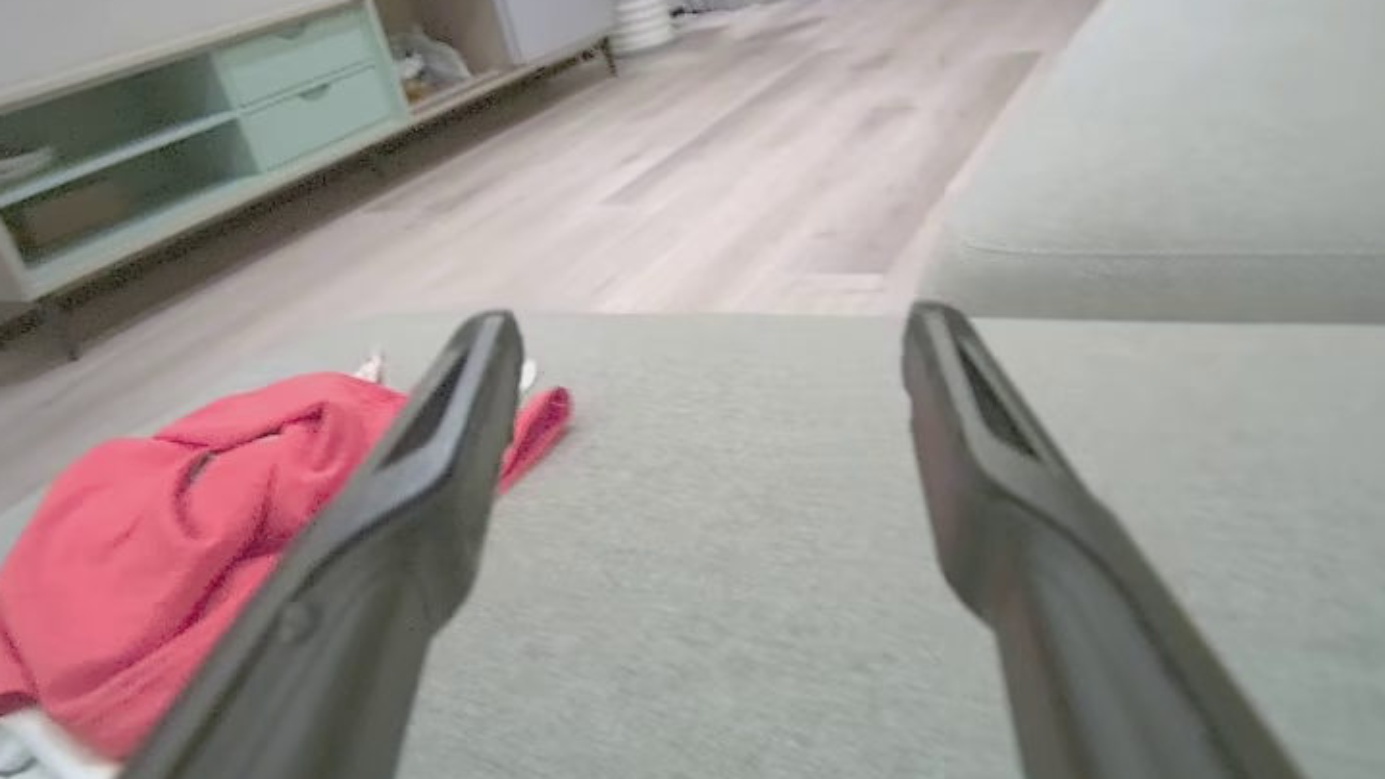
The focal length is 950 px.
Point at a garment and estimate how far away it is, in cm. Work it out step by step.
Location: (181, 574)
Opposite edges: (19, 711), (275, 386)
Apparent size = √((275 − 19)² + (711 − 386)²) = 414 px
True size ≈ 14.7 cm
Distance = focal length × true size ÷ apparent size = 950 × 14.7 ÷ 414 = 33.7 cm
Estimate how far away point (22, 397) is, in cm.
172.1
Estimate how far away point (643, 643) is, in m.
0.28
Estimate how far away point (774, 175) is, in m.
1.86
